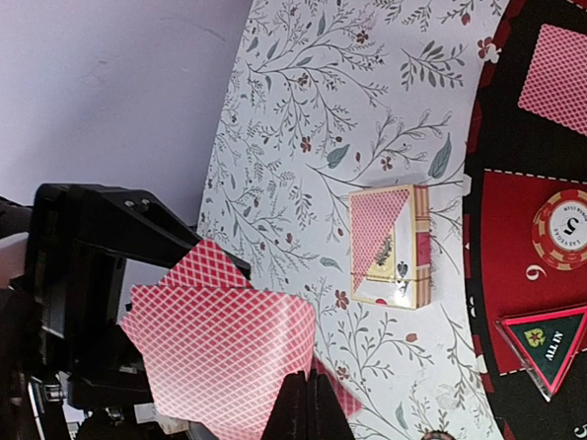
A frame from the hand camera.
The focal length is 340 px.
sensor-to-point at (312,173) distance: 0.343 m.
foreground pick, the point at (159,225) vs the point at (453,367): The point at (159,225).
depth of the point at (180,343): 0.119 m.
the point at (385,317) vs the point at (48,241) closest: The point at (48,241).
